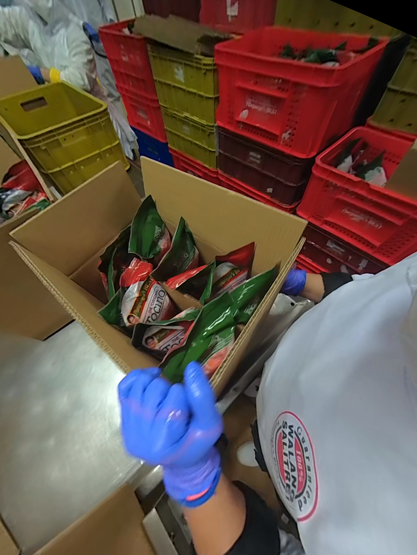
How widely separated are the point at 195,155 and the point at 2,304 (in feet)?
3.98

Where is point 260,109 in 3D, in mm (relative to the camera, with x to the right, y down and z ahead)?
(210, -685, 811)

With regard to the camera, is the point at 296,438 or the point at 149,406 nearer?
the point at 149,406

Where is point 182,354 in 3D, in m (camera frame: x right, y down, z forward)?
(-0.041, 0.119, 0.308)

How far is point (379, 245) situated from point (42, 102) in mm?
1656

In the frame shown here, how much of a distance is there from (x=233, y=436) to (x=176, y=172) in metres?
1.25

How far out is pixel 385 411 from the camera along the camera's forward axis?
140 millimetres

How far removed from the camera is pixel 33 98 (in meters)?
0.94

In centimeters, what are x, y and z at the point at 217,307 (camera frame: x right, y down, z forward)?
(1.6, 5.1, 34.4)

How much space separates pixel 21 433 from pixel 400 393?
2.454 ft

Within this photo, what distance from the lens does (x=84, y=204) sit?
1.407 ft

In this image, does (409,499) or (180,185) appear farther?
(180,185)

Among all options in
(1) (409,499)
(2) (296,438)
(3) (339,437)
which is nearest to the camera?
(1) (409,499)

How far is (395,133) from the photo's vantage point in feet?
2.86

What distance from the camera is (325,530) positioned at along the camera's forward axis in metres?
0.14

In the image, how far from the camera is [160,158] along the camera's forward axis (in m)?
1.52

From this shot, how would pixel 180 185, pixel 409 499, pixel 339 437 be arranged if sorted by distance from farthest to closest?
1. pixel 180 185
2. pixel 339 437
3. pixel 409 499

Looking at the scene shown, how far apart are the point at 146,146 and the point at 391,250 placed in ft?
5.51

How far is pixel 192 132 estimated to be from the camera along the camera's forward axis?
1156 mm

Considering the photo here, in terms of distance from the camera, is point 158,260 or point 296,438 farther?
point 158,260

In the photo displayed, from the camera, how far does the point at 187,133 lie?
3.921ft

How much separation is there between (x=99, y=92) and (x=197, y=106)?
26.32 inches

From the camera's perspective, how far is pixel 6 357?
0.56 metres
